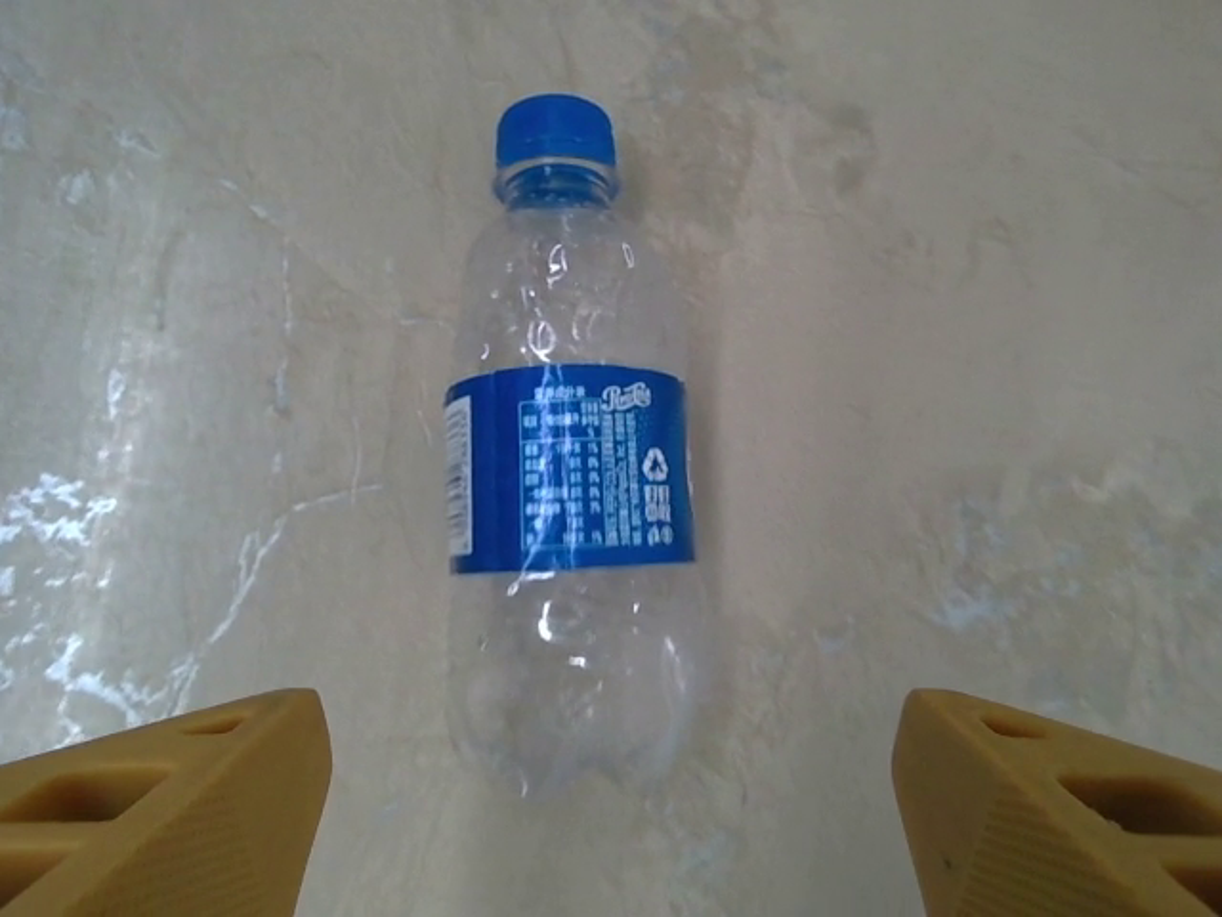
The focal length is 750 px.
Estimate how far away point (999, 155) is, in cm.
25.1
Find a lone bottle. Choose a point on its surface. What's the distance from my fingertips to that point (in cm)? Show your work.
Where the fingertips would meet: at (612, 725), depth ~ 9.4 cm
Lone bottle: at (568, 497), depth ~ 15.0 cm
Forward = object depth - fingertip depth = 15.0 - 9.4 = 5.6 cm
Right of the fingertips ~ -0.8 cm
Down from the fingertips ~ -2.5 cm
Straight-line distance = sqrt(forward**2 + right**2 + down**2) = sqrt(5.6**2 + (-0.8)**2 + (-2.5)**2) = 6.2 cm
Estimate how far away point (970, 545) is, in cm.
23.3
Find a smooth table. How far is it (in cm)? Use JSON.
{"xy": [993, 289], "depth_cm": 24.5}
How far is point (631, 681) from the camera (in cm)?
16.0
